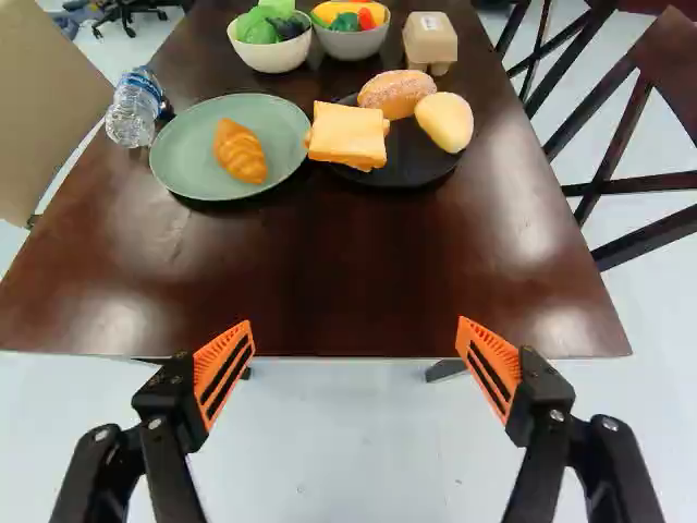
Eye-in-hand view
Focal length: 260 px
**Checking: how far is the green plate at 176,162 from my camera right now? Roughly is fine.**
approximately 0.41m

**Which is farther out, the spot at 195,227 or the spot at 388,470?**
the spot at 388,470

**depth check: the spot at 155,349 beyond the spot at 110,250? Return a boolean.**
false

